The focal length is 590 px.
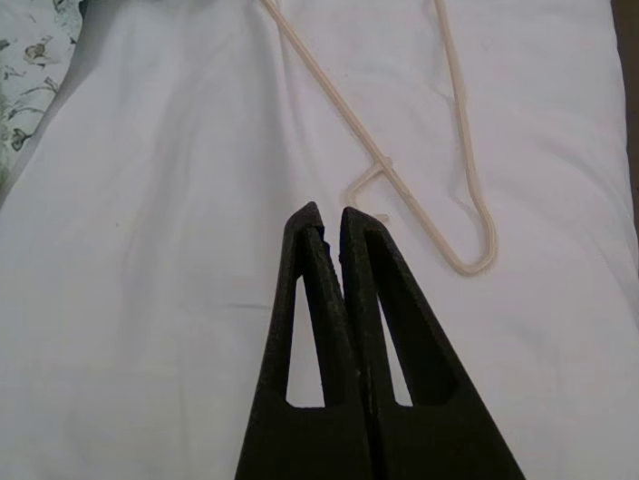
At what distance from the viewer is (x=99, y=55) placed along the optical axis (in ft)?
0.98

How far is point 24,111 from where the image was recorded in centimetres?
27.7

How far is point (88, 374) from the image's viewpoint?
0.753 ft

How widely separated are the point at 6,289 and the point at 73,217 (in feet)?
0.14

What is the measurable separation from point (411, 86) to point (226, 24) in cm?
10.6

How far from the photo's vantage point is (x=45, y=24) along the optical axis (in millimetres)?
291

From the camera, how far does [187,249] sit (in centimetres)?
25.2

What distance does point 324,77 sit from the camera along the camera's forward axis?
286mm

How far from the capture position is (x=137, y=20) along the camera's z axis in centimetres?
31.0

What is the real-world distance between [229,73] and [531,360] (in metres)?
0.20

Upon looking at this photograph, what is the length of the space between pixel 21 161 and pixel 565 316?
251 millimetres

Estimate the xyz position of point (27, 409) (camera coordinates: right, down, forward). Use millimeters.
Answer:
(-115, 67, 223)

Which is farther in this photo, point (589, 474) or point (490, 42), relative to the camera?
point (490, 42)

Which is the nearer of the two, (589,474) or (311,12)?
(589,474)

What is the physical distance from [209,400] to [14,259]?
107 millimetres

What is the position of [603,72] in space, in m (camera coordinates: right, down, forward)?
(0.147, -0.087, 0.310)

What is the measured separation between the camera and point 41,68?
0.943ft

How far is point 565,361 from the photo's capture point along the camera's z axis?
0.24 metres

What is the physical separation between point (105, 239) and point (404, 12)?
0.19 m

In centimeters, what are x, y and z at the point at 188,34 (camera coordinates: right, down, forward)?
(-7.1, -10.9, 30.9)
